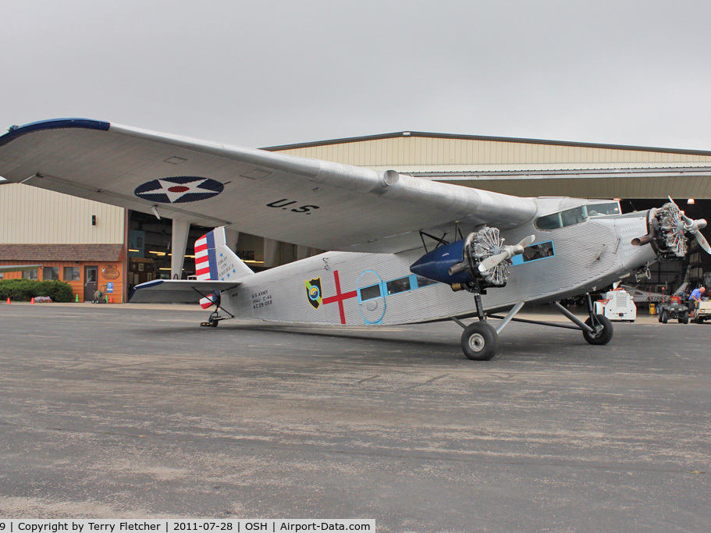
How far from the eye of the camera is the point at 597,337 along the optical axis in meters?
12.4

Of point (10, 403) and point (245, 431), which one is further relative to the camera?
point (10, 403)

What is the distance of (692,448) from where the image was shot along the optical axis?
13.6 ft

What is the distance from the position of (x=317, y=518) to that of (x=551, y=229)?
8.96 metres

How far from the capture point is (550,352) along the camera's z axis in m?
11.0

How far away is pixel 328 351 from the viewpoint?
11.4 m

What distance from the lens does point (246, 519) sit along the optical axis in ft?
9.45

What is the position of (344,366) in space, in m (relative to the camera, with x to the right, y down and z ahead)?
(-0.18, 1.65, 9.01)

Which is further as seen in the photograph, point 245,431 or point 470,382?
point 470,382

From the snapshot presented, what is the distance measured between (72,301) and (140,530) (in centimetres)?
4443

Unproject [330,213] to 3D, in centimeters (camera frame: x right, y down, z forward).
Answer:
(-41, -88, 908)

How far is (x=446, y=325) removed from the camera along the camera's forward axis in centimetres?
2153

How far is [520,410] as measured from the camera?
5.54m

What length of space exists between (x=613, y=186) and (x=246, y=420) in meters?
27.2

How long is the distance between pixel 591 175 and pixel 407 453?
25.6 meters

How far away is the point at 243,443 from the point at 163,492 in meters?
1.09

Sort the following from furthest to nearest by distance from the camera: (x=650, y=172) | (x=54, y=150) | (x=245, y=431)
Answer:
1. (x=650, y=172)
2. (x=54, y=150)
3. (x=245, y=431)

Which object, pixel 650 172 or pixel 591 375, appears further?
pixel 650 172

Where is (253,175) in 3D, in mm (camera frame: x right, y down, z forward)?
(-1343, -1201, 7194)

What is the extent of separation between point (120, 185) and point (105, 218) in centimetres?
3829

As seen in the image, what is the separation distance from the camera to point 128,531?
2.80 metres

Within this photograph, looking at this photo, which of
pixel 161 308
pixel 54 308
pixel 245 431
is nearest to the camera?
pixel 245 431

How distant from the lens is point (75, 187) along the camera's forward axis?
6.86m
